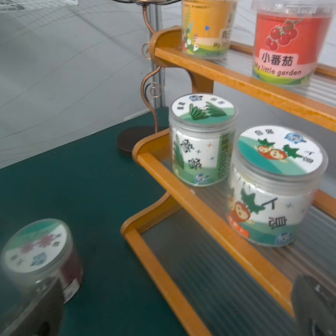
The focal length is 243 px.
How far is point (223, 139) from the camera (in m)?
0.280
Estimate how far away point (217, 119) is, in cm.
28.1
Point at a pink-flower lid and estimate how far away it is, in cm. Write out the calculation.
Pixel: (40, 251)
Edges: (2, 253), (71, 243)
Span in the image = √((71 - 2)² + (253 - 243)²) = 70 px
Real span ≈ 8.9 cm
Distance from the camera = focal length · real span / span in the image = 243 · 8.9 / 70 = 30.9 cm
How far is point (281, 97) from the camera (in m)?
0.196
